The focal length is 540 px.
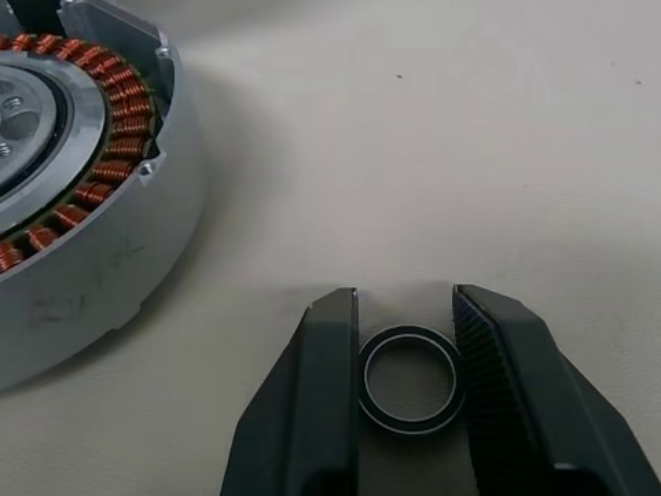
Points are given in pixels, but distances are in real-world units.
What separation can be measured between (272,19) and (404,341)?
10.8 cm

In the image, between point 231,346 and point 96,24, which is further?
point 96,24

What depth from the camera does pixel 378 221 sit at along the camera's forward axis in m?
0.12

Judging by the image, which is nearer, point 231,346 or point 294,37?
point 231,346

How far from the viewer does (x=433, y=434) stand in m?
0.09

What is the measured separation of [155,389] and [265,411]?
1.48 inches

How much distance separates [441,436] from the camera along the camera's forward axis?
0.288 ft

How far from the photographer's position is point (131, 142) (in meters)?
0.10

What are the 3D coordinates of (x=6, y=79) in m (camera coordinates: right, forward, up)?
(-0.068, 0.113, 0.035)

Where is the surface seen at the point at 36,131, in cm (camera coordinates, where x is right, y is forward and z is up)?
(-5.6, 10.3, 2.2)

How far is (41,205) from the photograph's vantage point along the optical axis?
0.304 feet

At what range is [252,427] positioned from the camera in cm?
6.5

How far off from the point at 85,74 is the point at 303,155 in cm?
5.0

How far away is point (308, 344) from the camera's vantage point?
73 mm

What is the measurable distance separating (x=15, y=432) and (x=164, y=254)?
0.04 m

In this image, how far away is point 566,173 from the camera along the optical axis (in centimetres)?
12.2

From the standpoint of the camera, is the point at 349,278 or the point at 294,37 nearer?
the point at 349,278
